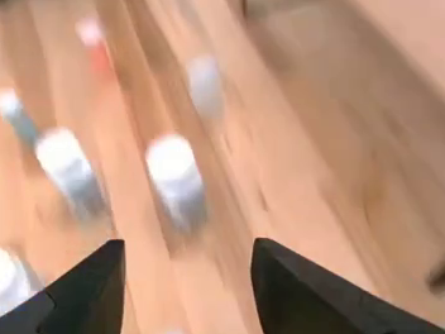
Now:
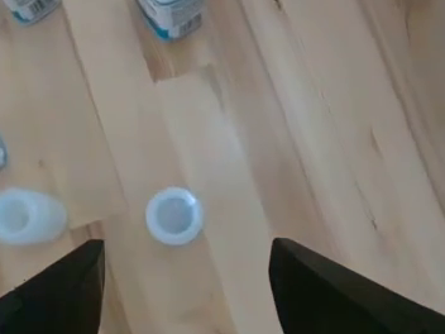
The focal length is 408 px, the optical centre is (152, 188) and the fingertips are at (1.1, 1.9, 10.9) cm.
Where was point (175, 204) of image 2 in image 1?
out of view
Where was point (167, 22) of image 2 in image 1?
[183, 220]
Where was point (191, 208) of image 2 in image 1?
out of view
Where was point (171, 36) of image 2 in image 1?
[185, 230]
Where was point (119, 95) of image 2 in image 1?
[144, 270]
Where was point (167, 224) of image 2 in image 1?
out of view
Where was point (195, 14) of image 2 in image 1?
[202, 215]
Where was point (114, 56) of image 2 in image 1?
[143, 242]
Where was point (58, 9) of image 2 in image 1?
[107, 209]
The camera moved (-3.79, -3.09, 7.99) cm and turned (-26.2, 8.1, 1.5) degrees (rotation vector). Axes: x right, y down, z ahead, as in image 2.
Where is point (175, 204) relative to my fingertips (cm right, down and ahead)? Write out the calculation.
Same point in image 1: out of view, so can't triangulate
Estimated depth ≈ 25.3 cm
Right of the camera = (x - centre x) * depth / focal length = (175 - 152) * 25.3 / 408 = 1.4 cm
Down from the camera = (y - centre y) * depth / focal length = (204 - 188) * 25.3 / 408 = 1.0 cm
Offset = (right, down, depth) - fingertips = (1.4, 1.0, 25.3) - (1.1, 1.9, 10.9) = (0.3, -0.9, 14.4) cm
If I closed now, would that point be between the fingertips? no
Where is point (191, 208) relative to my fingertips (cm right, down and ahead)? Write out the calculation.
Same point in image 1: out of view, so can't triangulate
Estimated depth ≈ 25.2 cm
Right of the camera = (x - centre x) * depth / focal length = (191 - 152) * 25.2 / 408 = 2.4 cm
Down from the camera = (y - centre y) * depth / focal length = (208 - 188) * 25.2 / 408 = 1.2 cm
Offset = (right, down, depth) - fingertips = (2.4, 1.2, 25.2) - (1.1, 1.9, 10.9) = (1.3, -0.7, 14.3) cm
If I closed now, would that point be between the fingertips? no
